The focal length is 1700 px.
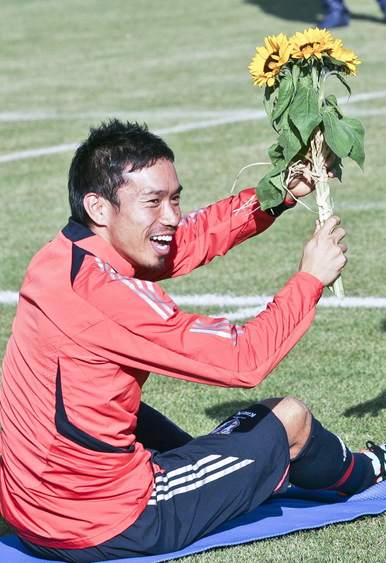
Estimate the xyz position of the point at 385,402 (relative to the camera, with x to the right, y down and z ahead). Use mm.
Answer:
(1013, 633, 8914)

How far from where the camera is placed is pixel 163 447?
7312 mm

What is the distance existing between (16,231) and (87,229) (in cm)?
938

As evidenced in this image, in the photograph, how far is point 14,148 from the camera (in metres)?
21.2

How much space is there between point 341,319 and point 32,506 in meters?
5.41

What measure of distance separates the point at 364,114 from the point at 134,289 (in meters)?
16.4

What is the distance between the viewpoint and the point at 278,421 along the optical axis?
6.42 m

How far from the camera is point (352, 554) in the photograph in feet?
20.9

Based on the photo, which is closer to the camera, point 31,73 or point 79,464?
point 79,464

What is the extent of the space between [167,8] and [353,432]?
1272 inches

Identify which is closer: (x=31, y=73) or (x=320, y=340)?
(x=320, y=340)

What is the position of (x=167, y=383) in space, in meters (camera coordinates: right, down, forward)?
(-0.15, 0.59, 9.90)

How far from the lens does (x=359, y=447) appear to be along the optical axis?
26.7ft

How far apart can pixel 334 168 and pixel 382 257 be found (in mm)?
6281

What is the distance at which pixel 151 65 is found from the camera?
98.6ft

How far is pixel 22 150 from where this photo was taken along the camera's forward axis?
20969 mm

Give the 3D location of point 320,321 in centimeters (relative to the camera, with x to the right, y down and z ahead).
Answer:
(84, 26, 1115)

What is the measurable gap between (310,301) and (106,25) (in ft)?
106

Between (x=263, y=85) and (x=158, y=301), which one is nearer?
(x=158, y=301)

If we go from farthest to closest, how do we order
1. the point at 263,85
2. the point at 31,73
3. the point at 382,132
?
the point at 31,73, the point at 382,132, the point at 263,85

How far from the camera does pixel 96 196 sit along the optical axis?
6.14 metres

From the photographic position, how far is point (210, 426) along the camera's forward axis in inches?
344

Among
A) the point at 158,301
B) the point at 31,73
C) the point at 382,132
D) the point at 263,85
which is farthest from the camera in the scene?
the point at 31,73
